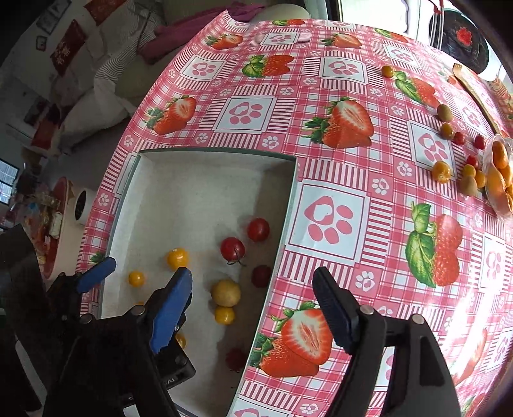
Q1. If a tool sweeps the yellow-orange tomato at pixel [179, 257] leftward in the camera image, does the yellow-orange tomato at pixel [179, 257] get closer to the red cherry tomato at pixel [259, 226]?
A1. no

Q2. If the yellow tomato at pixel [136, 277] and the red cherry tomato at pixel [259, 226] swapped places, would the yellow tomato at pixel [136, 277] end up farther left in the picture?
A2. no

